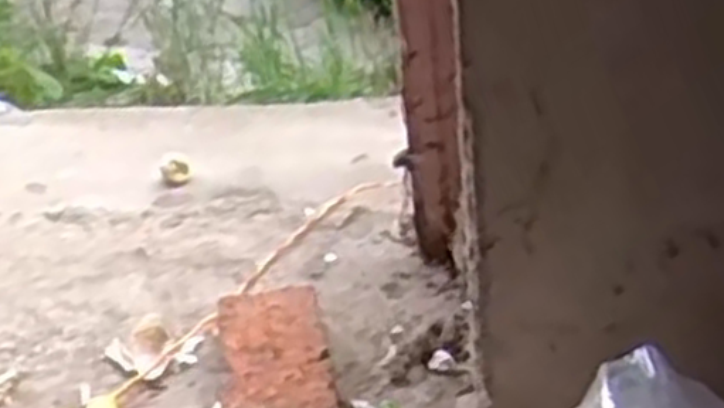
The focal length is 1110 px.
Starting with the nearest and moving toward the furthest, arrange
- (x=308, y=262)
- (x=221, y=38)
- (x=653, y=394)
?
(x=653, y=394) → (x=308, y=262) → (x=221, y=38)

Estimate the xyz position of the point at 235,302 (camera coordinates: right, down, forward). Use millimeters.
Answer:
(-134, 105, 1188)

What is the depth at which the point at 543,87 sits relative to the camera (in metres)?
0.839

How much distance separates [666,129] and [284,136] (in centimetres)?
98.4

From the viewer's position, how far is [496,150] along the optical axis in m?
0.838

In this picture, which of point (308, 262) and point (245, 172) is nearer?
point (308, 262)

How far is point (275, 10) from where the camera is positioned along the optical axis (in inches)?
95.56

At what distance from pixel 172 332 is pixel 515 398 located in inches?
17.66

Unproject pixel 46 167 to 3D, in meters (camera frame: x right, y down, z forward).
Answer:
(-0.458, -0.052, 1.628)

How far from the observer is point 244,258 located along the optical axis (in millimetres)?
1335

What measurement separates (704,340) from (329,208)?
554 mm

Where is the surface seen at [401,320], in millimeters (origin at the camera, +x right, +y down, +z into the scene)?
(44, 128, 1218)

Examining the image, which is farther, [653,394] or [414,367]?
[414,367]

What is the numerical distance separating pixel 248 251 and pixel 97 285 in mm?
182

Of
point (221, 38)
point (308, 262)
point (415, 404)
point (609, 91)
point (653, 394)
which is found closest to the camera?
point (653, 394)

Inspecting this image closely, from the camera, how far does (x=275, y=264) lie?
1311mm

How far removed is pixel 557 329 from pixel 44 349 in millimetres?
607

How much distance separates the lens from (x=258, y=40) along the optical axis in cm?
242.8

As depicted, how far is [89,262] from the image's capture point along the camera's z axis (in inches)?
53.23

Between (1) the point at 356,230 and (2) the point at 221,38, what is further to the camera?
(2) the point at 221,38

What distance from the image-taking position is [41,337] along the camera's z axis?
125.9 cm

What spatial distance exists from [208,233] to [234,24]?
1123 mm

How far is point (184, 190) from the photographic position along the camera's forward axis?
1583 mm
